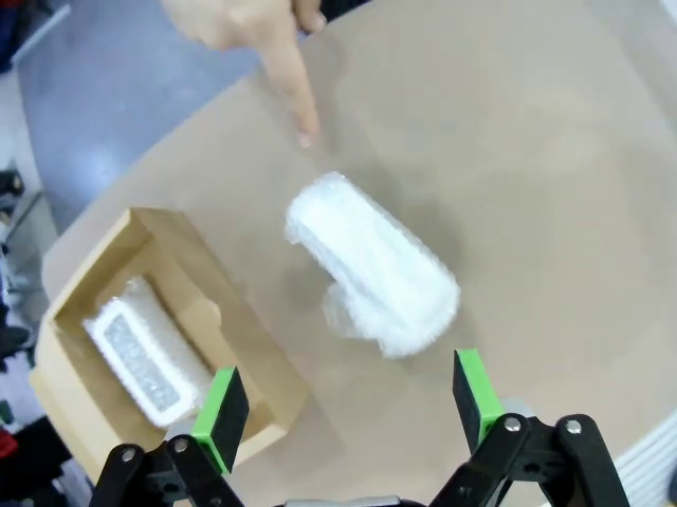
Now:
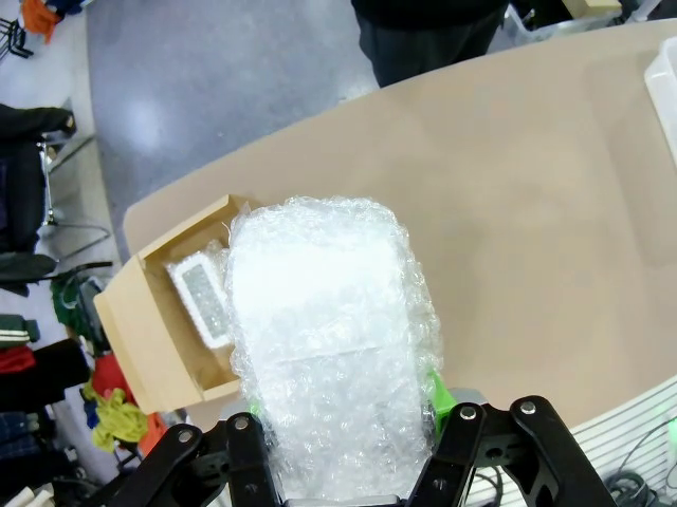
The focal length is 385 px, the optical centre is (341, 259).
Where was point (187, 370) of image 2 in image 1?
hidden
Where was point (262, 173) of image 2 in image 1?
[183, 174]
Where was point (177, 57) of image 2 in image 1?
[111, 91]
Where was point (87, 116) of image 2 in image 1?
[32, 173]
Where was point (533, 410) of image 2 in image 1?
on the gripper
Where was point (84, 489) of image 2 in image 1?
out of view
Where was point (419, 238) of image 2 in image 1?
[416, 216]
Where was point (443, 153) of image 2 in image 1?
[425, 92]
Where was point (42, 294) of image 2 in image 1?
[20, 367]
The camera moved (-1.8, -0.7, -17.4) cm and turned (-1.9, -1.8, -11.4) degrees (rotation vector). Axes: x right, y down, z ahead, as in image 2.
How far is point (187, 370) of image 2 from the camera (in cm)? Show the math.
In image 1: hidden, so can't triangulate
Estimated depth ≈ 52.0 cm
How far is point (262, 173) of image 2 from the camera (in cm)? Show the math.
In image 1: (183, 174)
Lens distortion: too large to triangulate
Estimated depth ≈ 56.7 cm
